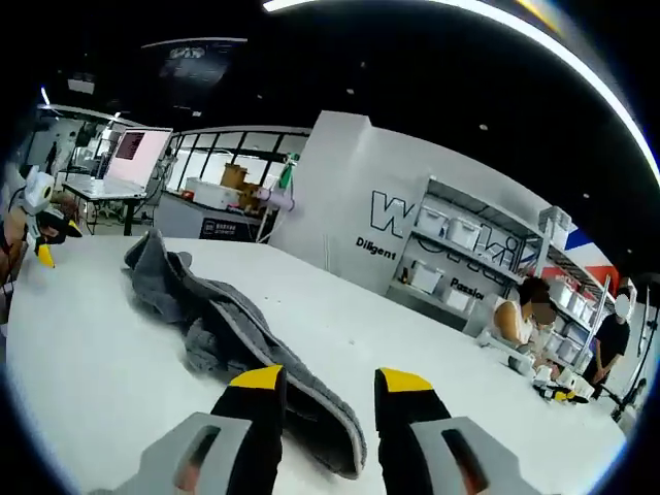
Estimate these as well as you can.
* **the point at (321, 378) z distance from camera:** 30.6 cm
* **the point at (190, 400) depth:** 16.7 cm
* **the point at (289, 296) compared to the point at (233, 230), nearer:** the point at (289, 296)
* **the point at (327, 283) depth value:** 88.8 cm
* **estimated depth of the point at (288, 135):** 351.5 cm
* **camera-to-point at (232, 397) distance:** 7.2 cm
